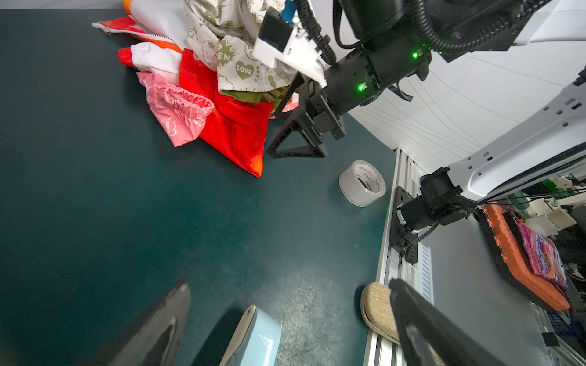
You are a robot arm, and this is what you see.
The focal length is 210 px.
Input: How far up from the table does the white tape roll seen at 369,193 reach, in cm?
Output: Around 4.6 centimetres
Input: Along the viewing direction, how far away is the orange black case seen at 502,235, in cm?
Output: Around 64.5 centimetres
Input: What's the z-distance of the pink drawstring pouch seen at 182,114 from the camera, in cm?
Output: Around 29.4 centimetres
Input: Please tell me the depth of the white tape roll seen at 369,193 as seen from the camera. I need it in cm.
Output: Around 43.2 centimetres
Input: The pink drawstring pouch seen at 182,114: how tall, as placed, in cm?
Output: Around 7.2 centimetres
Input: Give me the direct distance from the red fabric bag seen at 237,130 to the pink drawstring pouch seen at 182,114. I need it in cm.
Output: Around 8.2 centimetres
